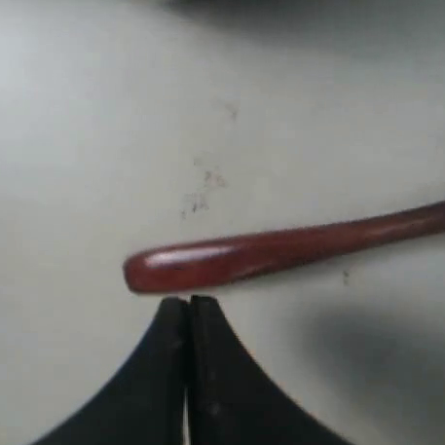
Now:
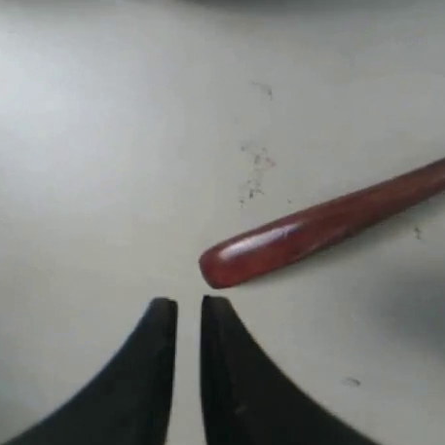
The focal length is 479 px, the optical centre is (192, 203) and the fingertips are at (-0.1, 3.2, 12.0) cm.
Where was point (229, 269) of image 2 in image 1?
[154, 277]
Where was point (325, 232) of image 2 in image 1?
[258, 260]
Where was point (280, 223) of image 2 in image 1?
[216, 243]
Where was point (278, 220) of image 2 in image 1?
[213, 240]
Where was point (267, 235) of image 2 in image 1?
[200, 251]
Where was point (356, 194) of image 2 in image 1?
[296, 228]
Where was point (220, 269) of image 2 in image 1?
[145, 275]
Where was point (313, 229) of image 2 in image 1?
[246, 255]
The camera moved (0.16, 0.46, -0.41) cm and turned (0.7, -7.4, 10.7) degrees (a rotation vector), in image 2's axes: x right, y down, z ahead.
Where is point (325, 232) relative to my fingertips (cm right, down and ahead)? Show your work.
Match in image 1: (258, 260)
Lens distortion: small
Without the rotation = (258, 260) rotated by (-0.7, 7.4, -10.7) degrees = (333, 248)
Shift in y = 248 - 232 = 16 px
Pixels from centre = 248 - 203 = 45 px
Depth = (focal length * move down - pixels from centre * move ahead) / shift = (479 * 0.46 - 45 * (-0.41)) / 16 = (220.34 - (-18.45)) / 16 = 238.79 / 16 = 14.9 cm
Right of the camera = (x - centre x) * depth / focal length = (325 - 192) * 14.9 / 479 = 4.1 cm
Down from the camera = (y - centre y) * depth / focal length = (232 - 203) * 14.9 / 479 = 0.9 cm
Offset = (right, down, depth) - fingertips = (4.1, 0.9, 14.9) - (-0.1, 3.2, 12.0) = (4.2, -2.3, 2.9) cm
Between the fingers? no
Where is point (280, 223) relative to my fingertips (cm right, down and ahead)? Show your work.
Match in image 1: (216, 243)
Lens distortion: small
Without the rotation = (216, 243) rotated by (-0.7, 7.4, -10.7) degrees = (286, 238)
Shift in y = 238 - 223 = 15 px
Pixels from centre = 238 - 203 = 35 px
Depth = (focal length * move down - pixels from centre * move ahead) / shift = (479 * 0.46 - 35 * (-0.41)) / 15 = (220.34 - (-14.35)) / 15 = 234.69 / 15 = 15.6 cm
Right of the camera = (x - centre x) * depth / focal length = (280 - 192) * 15.6 / 479 = 2.9 cm
Down from the camera = (y - centre y) * depth / focal length = (223 - 203) * 15.6 / 479 = 0.7 cm
Offset = (right, down, depth) - fingertips = (2.9, 0.7, 15.6) - (-0.1, 3.2, 12.0) = (3.0, -2.5, 3.6) cm
Between the fingers? no
